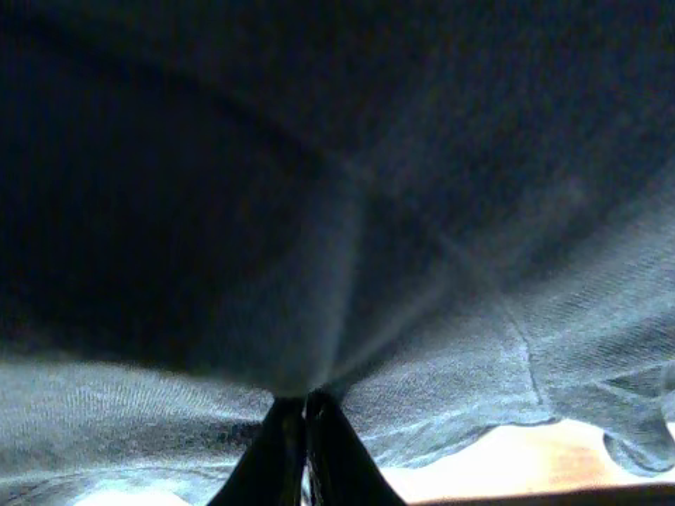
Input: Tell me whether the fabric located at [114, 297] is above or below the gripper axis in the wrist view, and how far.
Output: You need 3.3 cm up.
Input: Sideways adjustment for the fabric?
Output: That's 3.0 cm to the left.
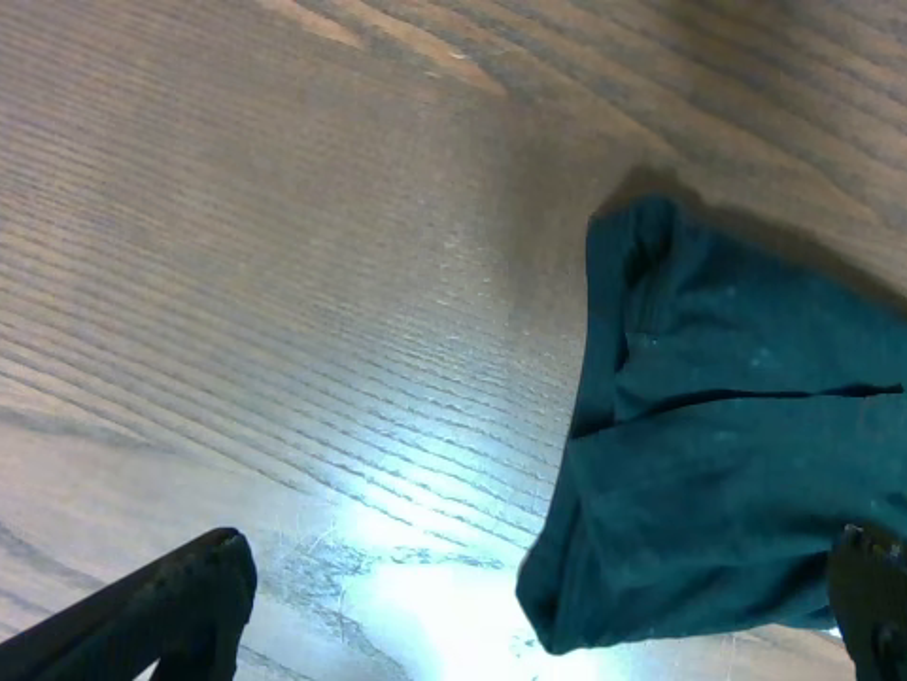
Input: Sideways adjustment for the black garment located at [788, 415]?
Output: That's 9.9 cm to the right.
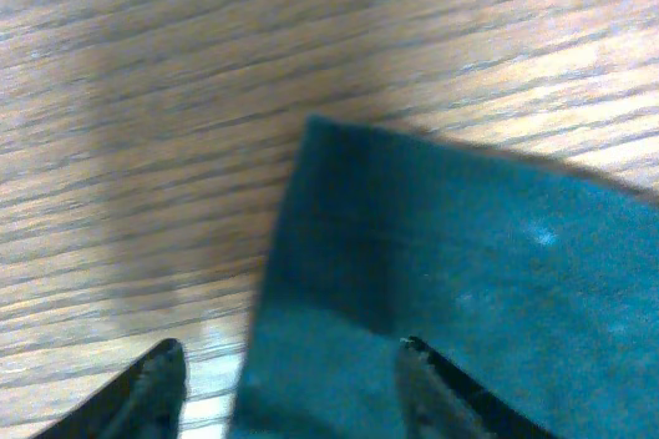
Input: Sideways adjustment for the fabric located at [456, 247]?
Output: That's 4.2 cm to the right.
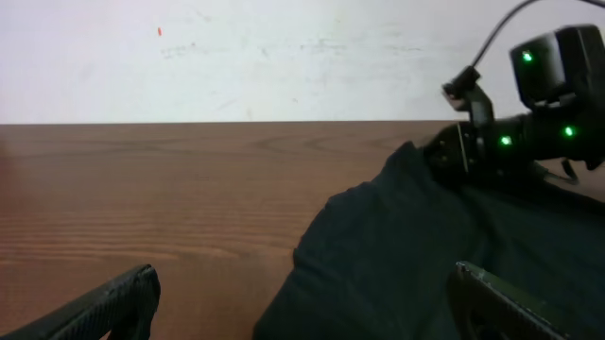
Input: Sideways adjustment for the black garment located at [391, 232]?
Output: That's 9.8 cm to the right.
